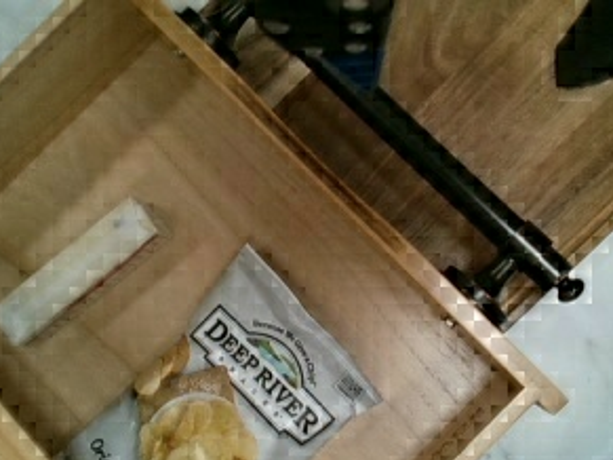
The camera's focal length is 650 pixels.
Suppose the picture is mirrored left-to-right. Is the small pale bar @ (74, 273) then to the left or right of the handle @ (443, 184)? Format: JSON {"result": "right"}
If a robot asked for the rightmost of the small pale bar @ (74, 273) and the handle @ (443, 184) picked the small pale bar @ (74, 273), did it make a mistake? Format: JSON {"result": "yes"}
